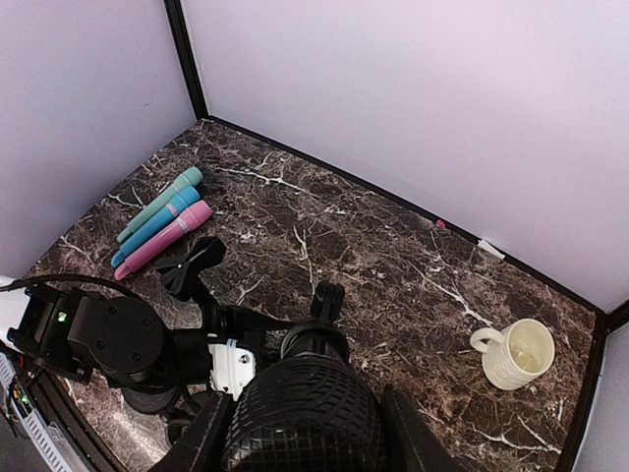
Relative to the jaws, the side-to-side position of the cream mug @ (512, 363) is 29.5cm to the right.
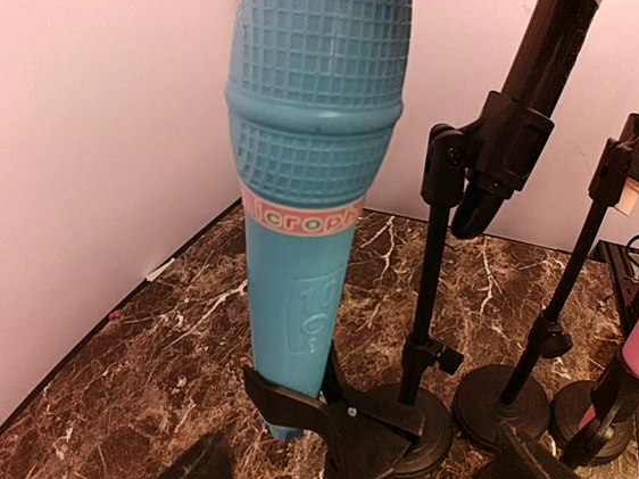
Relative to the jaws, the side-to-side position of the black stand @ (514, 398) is 16.3cm to the right.
